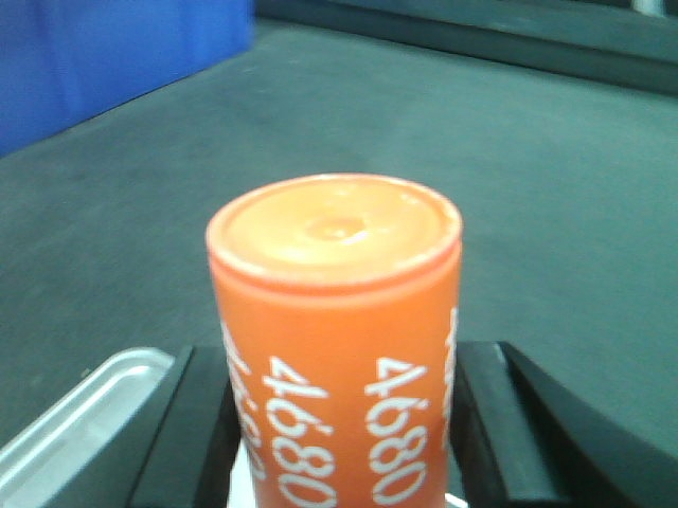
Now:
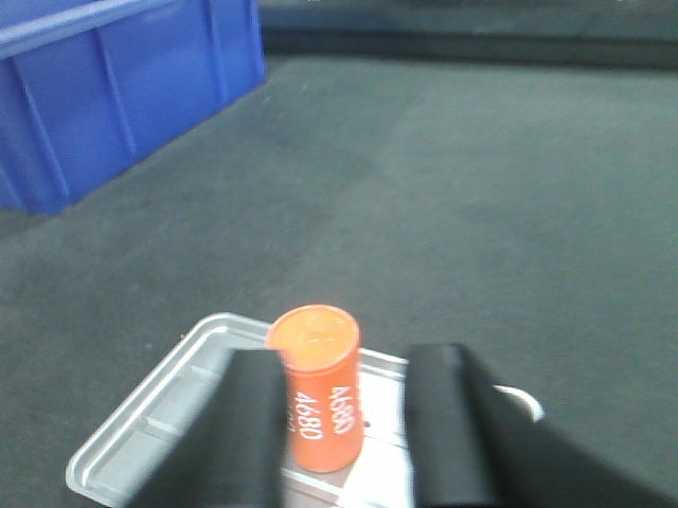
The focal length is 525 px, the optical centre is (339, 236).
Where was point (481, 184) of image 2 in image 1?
[491, 208]
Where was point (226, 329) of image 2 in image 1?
[146, 371]
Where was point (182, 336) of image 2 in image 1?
[85, 374]
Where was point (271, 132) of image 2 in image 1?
[249, 109]
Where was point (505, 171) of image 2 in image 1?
[520, 196]
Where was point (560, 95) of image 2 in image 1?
[582, 114]
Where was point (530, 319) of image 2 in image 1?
hidden
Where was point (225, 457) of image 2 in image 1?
on the gripper
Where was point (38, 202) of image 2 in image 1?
out of view
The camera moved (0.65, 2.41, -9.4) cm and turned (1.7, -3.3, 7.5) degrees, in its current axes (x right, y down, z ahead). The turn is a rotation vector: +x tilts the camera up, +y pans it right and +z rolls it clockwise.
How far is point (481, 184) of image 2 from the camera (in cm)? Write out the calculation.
Match in image 1: (491, 208)
Lens distortion: small
Corrected for the turn = (491, 208) rotated by (-1.7, 3.3, -7.5) degrees = (520, 201)
Disparity in x = 520 - 481 = 39 px
Pixels from centre = 520 - 339 = 181 px
Depth = (focal length * move right - pixels from centre * move ahead) / disparity = (525 * 0.65 - 181 * (-9.4)) / 39 = (341.25 - (-1701.4)) / 39 = 2042.65 / 39 = 52.4 cm
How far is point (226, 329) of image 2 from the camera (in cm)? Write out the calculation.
Match in image 1: (146, 371)
Lens distortion: small
Corrected for the turn = (146, 371) rotated by (-1.7, 3.3, -7.5) degrees = (198, 407)
Disparity in y = 407 - 329 = 78 px
Pixels from centre = 407 - 236 = 171 px
Depth = (focal length * move down - pixels from centre * move ahead) / disparity = (525 * 2.41 - 171 * (-9.4)) / 78 = (1265.25 - (-1607.4)) / 78 = 2872.65 / 78 = 36.8 cm
